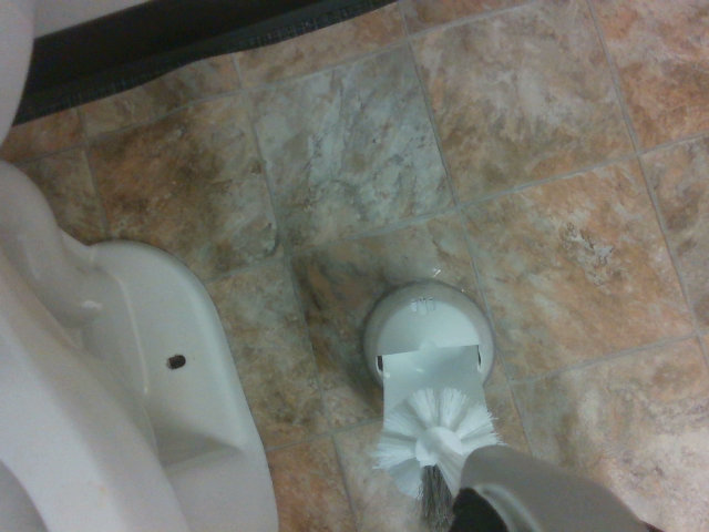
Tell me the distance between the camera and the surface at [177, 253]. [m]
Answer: approximately 0.782 m
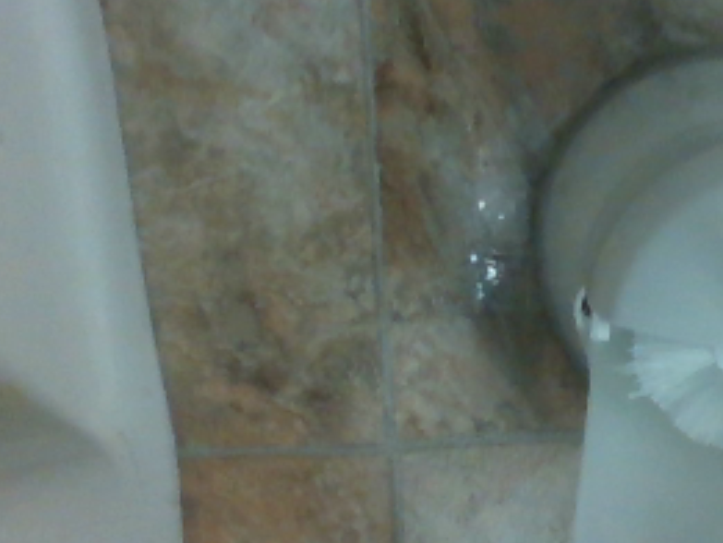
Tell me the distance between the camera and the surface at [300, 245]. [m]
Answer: approximately 0.603 m
